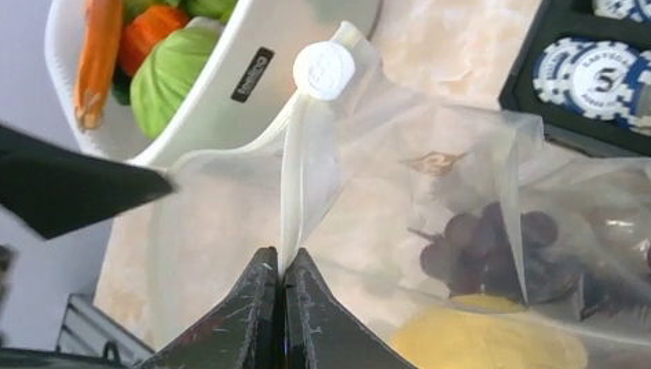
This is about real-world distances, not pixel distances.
| range the spot at column 127, row 353 to the spot at column 256, row 278 | 0.607 m |
| range the spot at column 95, row 289 to the spot at column 406, row 25 | 0.561 m |
| range the spot at column 348, row 328 to the spot at column 57, row 247 | 0.769 m |
